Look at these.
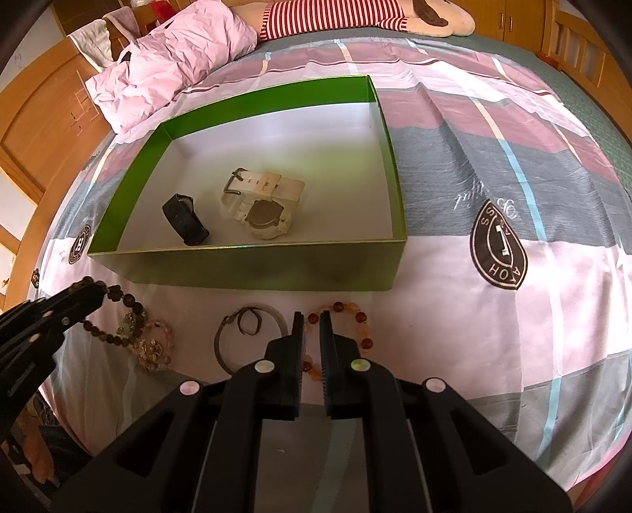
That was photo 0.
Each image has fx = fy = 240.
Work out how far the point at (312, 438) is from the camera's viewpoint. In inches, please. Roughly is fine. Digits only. 5
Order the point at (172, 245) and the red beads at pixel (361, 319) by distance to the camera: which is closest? red beads at pixel (361, 319)
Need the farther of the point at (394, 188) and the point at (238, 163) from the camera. point at (238, 163)
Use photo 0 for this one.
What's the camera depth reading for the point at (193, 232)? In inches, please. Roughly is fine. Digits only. 7
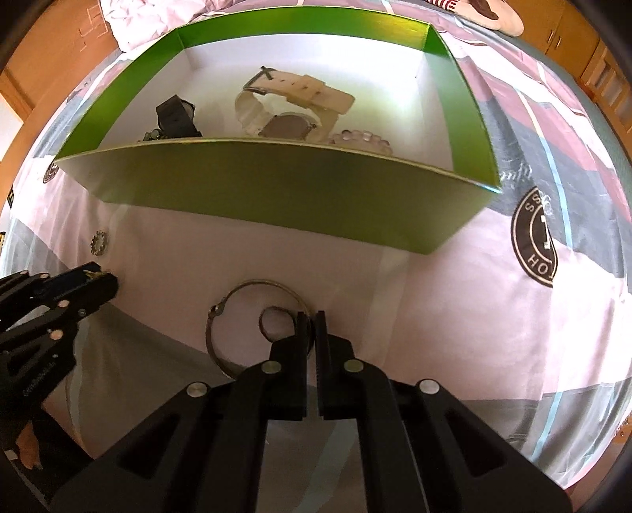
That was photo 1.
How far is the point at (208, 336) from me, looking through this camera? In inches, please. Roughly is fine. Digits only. 5
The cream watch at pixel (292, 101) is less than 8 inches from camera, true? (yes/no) yes
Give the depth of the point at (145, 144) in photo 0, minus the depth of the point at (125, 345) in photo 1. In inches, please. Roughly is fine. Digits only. 4
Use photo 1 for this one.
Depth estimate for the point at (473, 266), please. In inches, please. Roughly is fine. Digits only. 5
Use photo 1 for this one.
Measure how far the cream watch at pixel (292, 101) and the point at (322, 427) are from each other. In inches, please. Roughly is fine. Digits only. 7
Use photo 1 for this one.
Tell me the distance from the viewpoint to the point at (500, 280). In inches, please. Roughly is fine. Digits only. 5
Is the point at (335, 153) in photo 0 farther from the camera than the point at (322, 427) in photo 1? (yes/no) yes
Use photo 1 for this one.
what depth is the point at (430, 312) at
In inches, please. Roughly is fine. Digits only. 5
